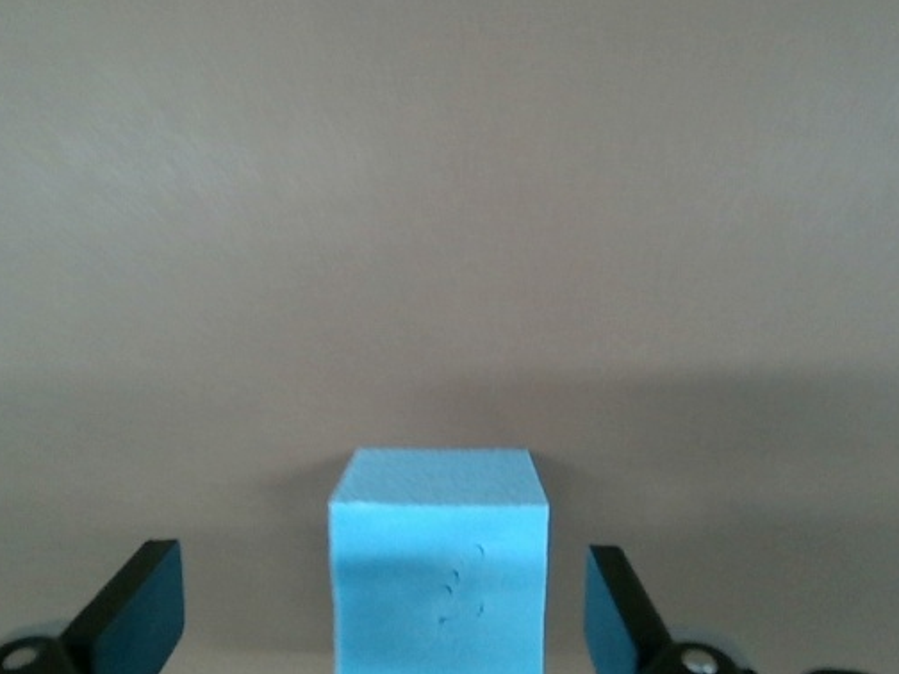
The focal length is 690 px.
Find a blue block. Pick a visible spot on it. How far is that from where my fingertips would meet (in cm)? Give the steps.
Where the fingertips would meet: pixel (390, 560), depth ≈ 16.4 cm
Blue block: pixel (437, 530), depth ≈ 18.4 cm
Forward = object depth - fingertip depth = 18.4 - 16.4 = 2.0 cm
Right of the fingertips ≈ 1.1 cm
Down from the fingertips ≈ -0.1 cm
Total distance = √(forward² + right² + down²) = √(2.0² + 1.1² + (-0.1)²) = 2.3 cm
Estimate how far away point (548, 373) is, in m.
0.24
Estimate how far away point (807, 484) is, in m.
0.23
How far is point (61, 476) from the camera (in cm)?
24.6
